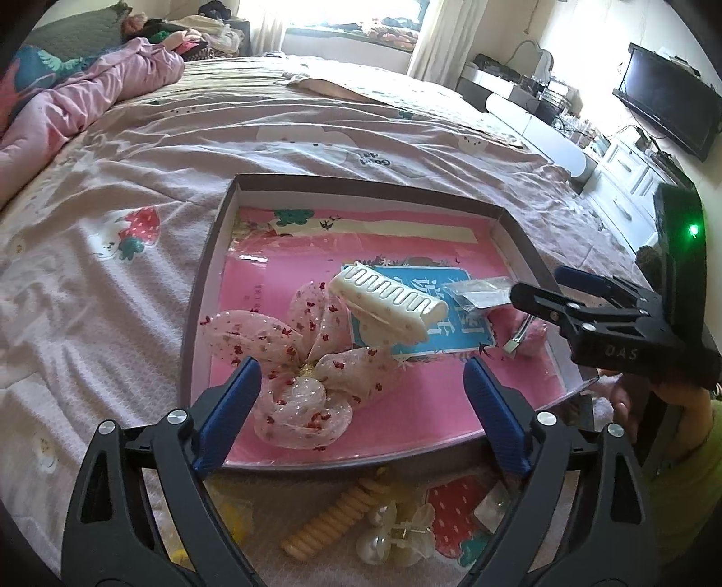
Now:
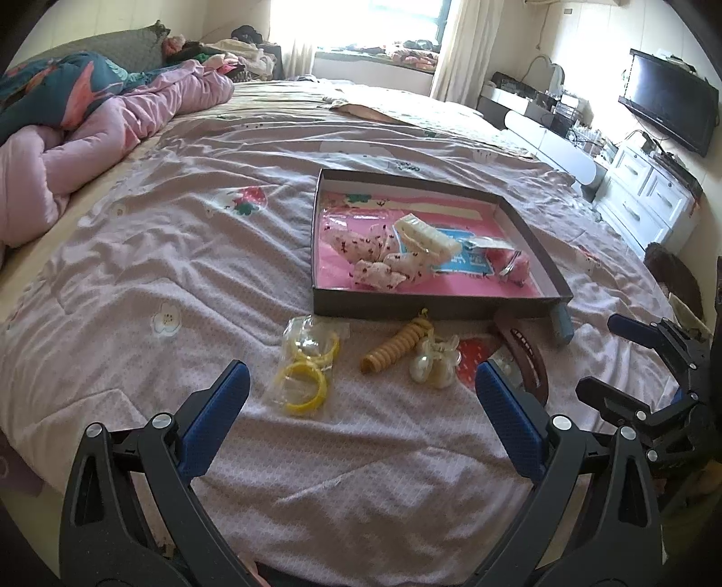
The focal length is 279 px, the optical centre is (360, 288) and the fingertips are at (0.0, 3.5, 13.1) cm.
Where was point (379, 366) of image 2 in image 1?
[305, 557]
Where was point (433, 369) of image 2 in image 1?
[391, 554]
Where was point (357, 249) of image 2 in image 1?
[265, 352]
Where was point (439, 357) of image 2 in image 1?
[400, 546]
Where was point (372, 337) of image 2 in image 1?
[293, 513]
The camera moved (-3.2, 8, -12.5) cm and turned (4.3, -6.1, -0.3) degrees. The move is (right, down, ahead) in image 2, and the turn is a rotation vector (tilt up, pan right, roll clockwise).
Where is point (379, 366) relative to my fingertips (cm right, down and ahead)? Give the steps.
In image 1: (305, 557)
Lens distortion: too large to triangulate
Depth ~ 20.2 cm
Right of the camera ~ 1.5 cm
Down from the camera ~ 5.8 cm
From the fingertips = (right, down, depth) - fingertips = (1.5, 5.8, 20.2) - (0.0, 3.5, 13.1) = (1.5, 2.3, 7.1) cm
Between the fingers? no
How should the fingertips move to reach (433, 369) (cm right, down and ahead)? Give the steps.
In image 1: (391, 554)
Lens distortion: too large to triangulate
Depth ~ 20.4 cm
Right of the camera ~ 5.7 cm
Down from the camera ~ 6.2 cm
From the fingertips = (right, down, depth) - fingertips = (5.7, 6.2, 20.4) - (0.0, 3.5, 13.1) = (5.7, 2.7, 7.3) cm
Between the fingers? no
